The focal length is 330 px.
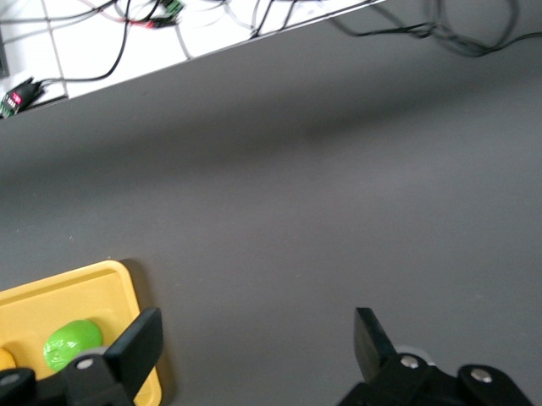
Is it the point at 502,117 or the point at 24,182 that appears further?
the point at 24,182

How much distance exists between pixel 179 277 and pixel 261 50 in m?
0.418

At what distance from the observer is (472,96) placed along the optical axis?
20.93 inches

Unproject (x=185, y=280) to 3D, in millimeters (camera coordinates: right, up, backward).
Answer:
(-152, -131, -565)

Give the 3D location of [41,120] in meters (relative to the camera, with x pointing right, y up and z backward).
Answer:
(-0.423, 0.153, -0.593)

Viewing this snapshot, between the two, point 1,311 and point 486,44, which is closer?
point 486,44

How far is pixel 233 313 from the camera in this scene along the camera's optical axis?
557 millimetres

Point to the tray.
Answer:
(110,293)

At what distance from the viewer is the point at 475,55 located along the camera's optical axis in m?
0.533

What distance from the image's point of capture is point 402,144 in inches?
21.23

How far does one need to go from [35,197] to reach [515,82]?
849 mm

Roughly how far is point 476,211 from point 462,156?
93mm

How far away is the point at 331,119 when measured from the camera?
1.803ft

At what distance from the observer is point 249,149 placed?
56.0 cm

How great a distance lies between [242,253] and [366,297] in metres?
0.218

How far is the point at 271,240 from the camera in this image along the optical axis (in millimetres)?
554

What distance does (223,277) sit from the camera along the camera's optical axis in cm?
55.9

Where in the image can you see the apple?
[74, 343]

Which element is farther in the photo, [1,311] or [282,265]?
[1,311]
